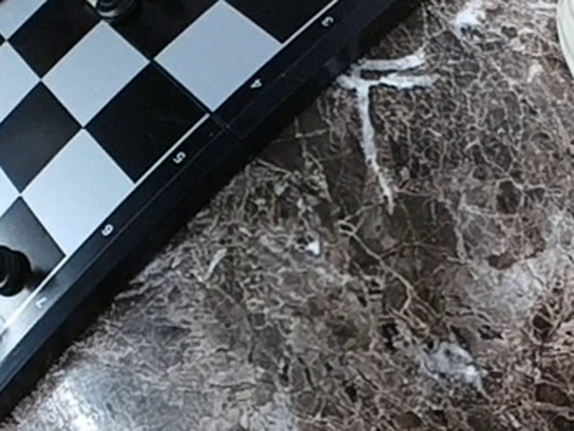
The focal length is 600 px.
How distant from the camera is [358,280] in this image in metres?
0.18

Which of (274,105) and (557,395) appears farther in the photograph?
(274,105)

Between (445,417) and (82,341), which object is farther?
(82,341)

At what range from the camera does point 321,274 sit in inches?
7.12

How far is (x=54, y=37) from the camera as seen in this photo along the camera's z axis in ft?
0.69

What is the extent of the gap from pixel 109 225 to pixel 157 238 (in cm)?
1.6

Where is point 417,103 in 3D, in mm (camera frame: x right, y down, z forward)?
(43, -37, 192)

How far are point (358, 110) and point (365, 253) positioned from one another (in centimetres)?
4.9

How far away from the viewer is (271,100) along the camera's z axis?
18.5 cm

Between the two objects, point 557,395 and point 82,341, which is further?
point 82,341

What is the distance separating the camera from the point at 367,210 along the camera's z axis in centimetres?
18.4

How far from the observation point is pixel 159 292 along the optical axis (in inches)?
7.45

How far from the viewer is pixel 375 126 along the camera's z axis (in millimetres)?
192

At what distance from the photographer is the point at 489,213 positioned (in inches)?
6.95

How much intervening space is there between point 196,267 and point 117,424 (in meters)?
0.06

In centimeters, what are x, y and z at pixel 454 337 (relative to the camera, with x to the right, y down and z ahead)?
(4.9, 3.5, 16.7)

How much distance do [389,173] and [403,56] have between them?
4.4cm

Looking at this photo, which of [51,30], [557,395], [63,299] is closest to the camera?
[557,395]

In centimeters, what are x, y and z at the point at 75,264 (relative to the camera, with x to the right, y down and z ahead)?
(-6.6, 1.4, 18.0)

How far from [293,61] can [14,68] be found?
4.30 inches

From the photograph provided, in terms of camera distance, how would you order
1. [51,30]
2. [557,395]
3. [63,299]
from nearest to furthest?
[557,395]
[63,299]
[51,30]

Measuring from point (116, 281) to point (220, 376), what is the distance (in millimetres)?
45

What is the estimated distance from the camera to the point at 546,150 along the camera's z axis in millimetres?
179
